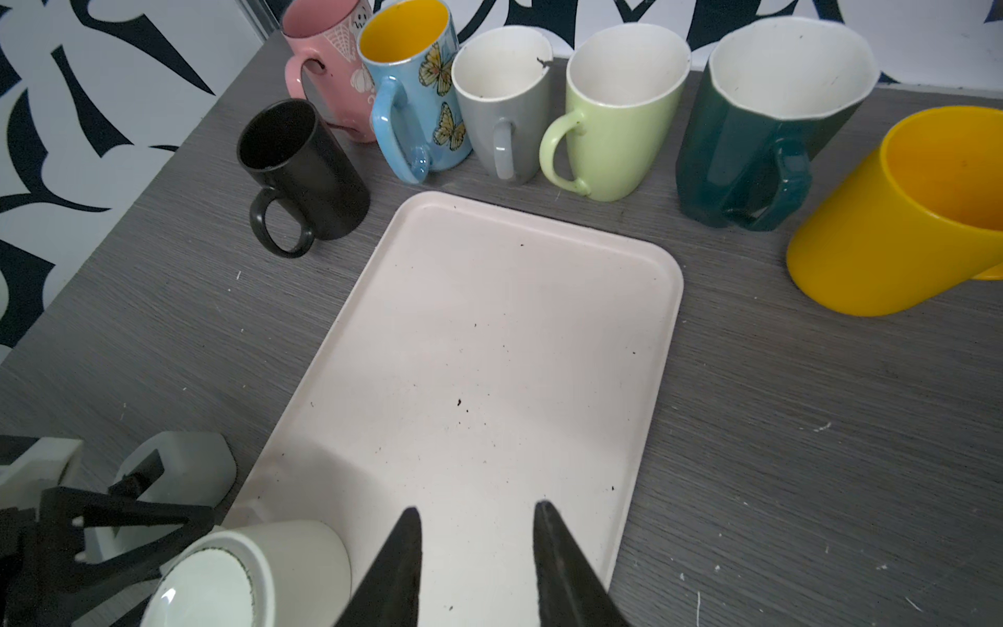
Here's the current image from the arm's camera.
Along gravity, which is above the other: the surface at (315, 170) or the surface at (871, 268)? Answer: The surface at (315, 170).
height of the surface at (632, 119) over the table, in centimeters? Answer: 9.4 cm.
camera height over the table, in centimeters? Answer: 27.8 cm.
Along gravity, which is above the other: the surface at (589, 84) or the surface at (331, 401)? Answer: The surface at (589, 84).
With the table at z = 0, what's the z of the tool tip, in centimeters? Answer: 17.2 cm.
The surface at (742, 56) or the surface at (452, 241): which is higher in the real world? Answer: The surface at (742, 56).
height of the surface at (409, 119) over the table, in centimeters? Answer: 7.1 cm.
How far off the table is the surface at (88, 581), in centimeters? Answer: 11.5 cm.
